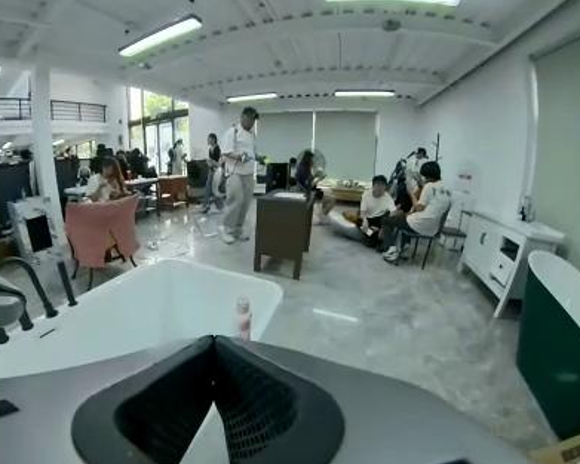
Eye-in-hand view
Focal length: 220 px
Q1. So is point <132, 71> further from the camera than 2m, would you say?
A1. Yep

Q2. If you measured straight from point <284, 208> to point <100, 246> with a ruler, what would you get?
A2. 1.62m

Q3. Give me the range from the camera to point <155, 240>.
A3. 2.77m

